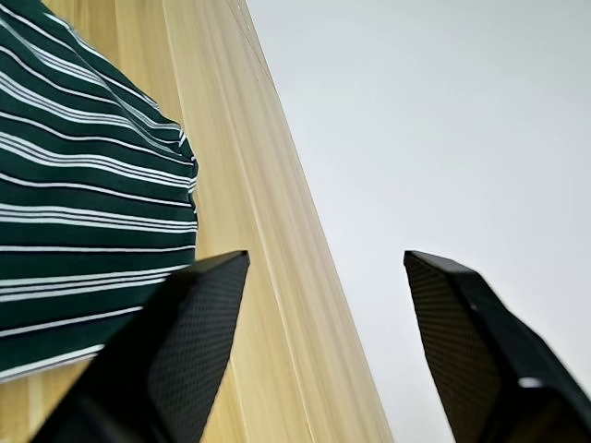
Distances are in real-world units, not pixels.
Euclidean distance the point at (295, 412) to the point at (171, 125) - 0.325 metres
camera range to the point at (295, 412) - 0.309 metres
front-most of the point at (171, 125), the point at (29, 153) - The point at (29, 153)
distance the point at (138, 192) to the point at (44, 231) - 0.064 metres
